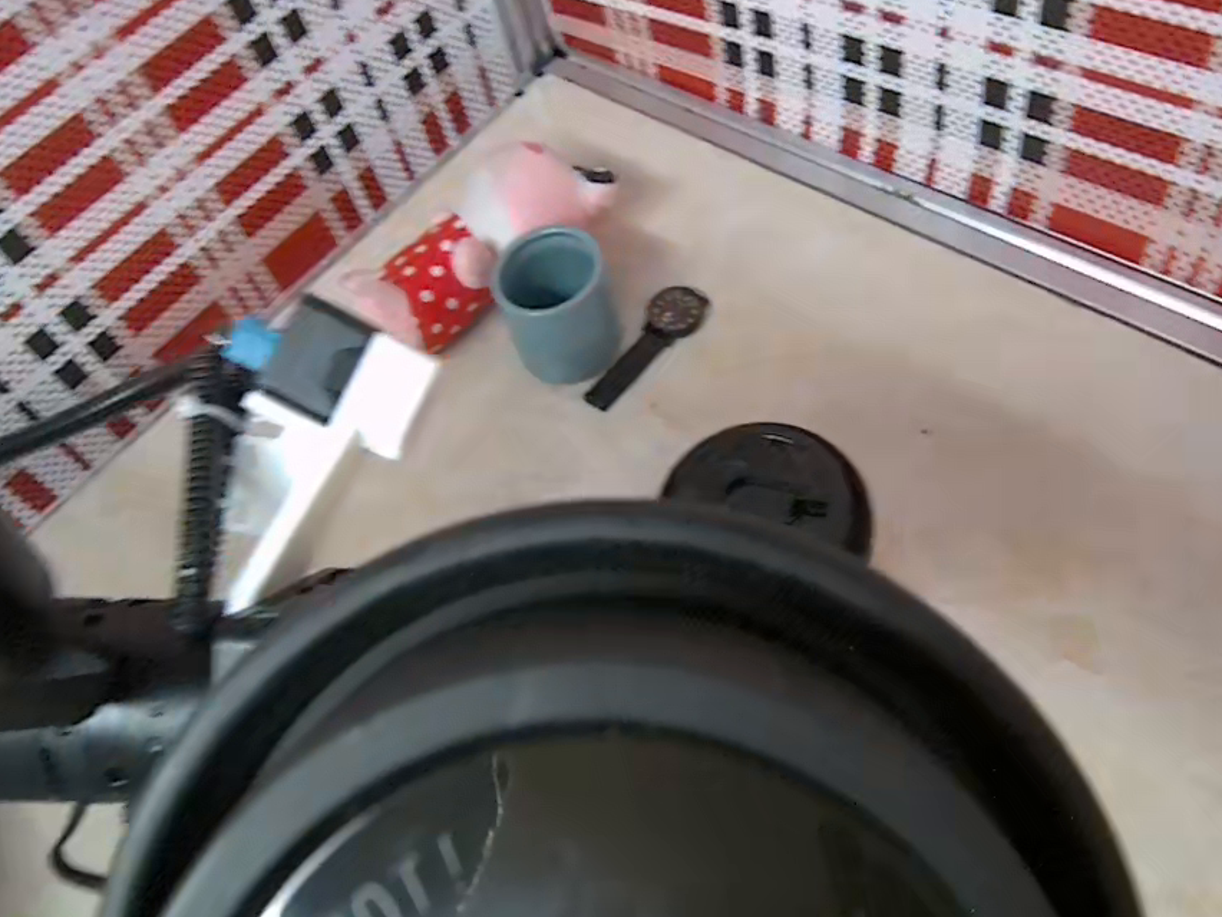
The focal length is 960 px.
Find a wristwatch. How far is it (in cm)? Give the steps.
Position in the image: (663, 335)
Opposite edges: (585, 402), (698, 289)
Apparent span = sqrt((698 - 585)^2 + (402 - 289)^2) = 160 px
Real span ≈ 11.2 cm
Distance from the camera = focal length * real span / apparent span = 960 * 11.2 / 160 = 67.2 cm
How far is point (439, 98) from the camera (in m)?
0.891
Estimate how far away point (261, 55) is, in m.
0.745
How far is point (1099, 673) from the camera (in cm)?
49.8
